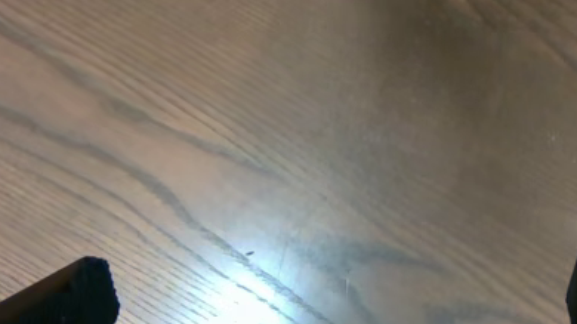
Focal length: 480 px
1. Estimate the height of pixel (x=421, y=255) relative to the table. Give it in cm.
0.0
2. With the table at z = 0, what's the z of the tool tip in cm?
27.7
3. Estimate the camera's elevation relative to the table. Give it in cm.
37.5
